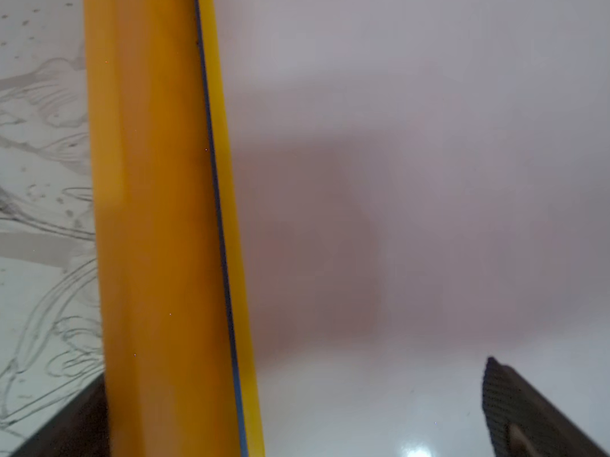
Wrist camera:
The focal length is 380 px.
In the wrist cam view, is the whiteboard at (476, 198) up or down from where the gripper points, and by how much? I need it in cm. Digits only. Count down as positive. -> -0.6
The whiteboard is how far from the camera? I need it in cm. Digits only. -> 16.4
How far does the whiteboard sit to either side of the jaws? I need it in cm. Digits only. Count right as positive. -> +7.2
